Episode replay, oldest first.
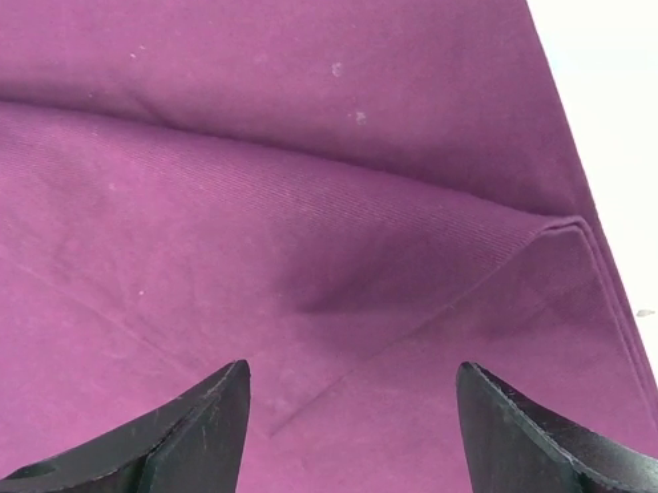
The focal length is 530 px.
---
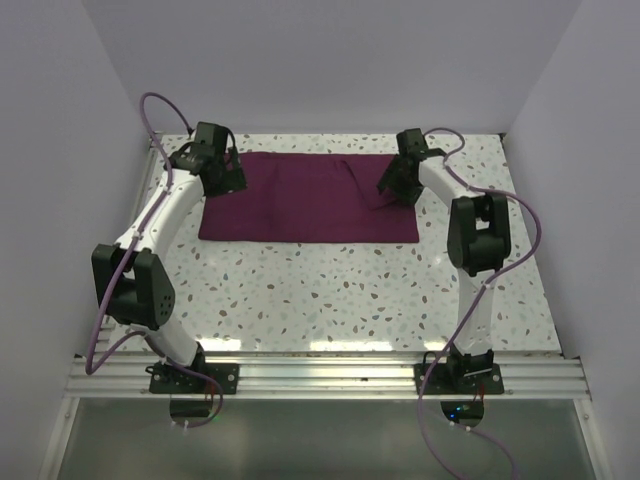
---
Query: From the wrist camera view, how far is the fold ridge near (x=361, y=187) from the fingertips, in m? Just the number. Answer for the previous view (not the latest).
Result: 0.055
